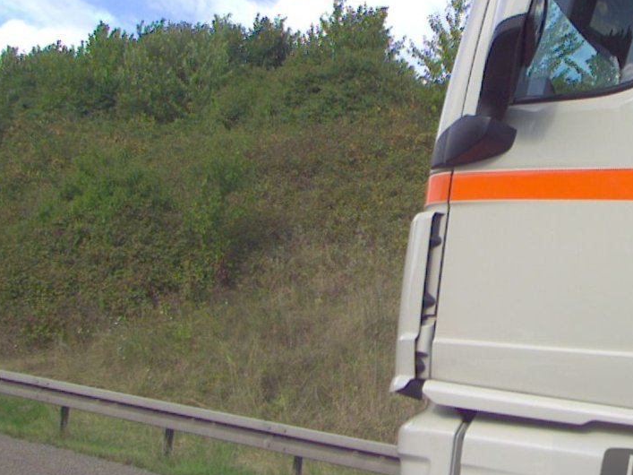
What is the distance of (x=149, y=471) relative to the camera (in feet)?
33.4

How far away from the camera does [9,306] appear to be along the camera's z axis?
19.7 m

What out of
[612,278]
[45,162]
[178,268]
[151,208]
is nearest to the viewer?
[612,278]

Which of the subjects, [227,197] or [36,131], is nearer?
[227,197]

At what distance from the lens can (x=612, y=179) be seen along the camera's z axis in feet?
7.60

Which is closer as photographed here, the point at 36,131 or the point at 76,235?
the point at 76,235

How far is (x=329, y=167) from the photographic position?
2465 cm

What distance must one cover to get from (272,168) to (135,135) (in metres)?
12.5

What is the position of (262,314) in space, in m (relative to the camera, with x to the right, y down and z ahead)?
(-1.05, 1.49, 17.90)

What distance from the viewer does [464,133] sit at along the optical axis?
2630 millimetres

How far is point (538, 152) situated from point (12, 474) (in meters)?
7.52

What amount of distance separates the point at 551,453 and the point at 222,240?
718 inches

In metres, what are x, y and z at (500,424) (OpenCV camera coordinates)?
(0.51, 0.49, 2.38)

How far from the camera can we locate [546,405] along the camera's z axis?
230 cm

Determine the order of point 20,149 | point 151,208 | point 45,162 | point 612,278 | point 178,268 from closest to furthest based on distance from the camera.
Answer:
point 612,278
point 178,268
point 151,208
point 45,162
point 20,149

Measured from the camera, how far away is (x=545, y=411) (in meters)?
2.30

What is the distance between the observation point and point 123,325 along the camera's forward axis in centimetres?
1681

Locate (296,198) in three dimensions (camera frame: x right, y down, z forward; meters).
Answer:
(-0.45, -0.92, 23.26)

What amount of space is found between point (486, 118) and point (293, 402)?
12.0m

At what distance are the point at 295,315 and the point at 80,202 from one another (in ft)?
24.8

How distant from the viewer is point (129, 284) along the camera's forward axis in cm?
1978

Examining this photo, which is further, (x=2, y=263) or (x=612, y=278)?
(x=2, y=263)

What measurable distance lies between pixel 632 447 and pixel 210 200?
17567mm
